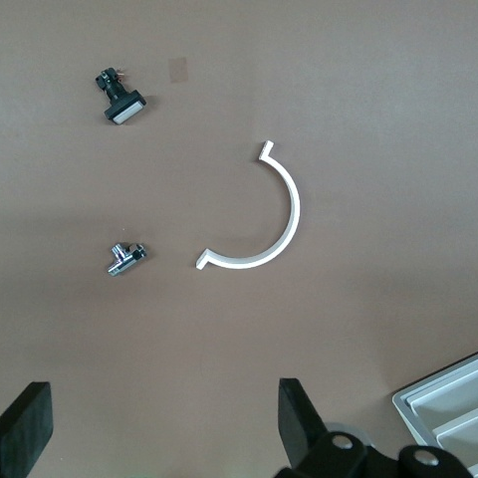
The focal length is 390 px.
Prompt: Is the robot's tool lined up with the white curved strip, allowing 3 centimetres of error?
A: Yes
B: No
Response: B

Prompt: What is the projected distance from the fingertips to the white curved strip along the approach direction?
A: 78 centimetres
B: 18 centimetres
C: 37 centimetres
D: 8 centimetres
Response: C

